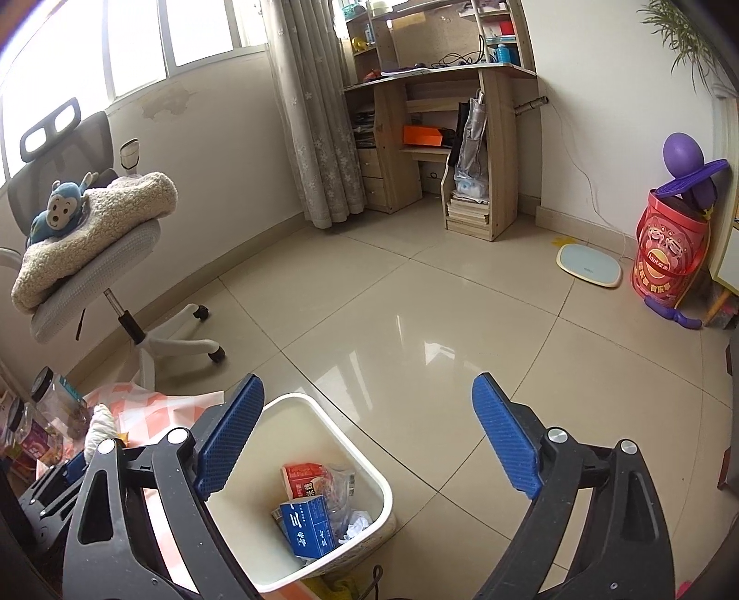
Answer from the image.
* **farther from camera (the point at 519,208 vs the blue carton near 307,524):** The point at 519,208
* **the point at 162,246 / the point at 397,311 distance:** 112.1 cm
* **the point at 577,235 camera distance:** 97.6 cm
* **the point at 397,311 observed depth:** 87.2 cm
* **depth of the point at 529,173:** 106.5 cm
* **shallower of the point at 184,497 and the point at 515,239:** The point at 184,497
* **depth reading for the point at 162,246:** 107.1 cm
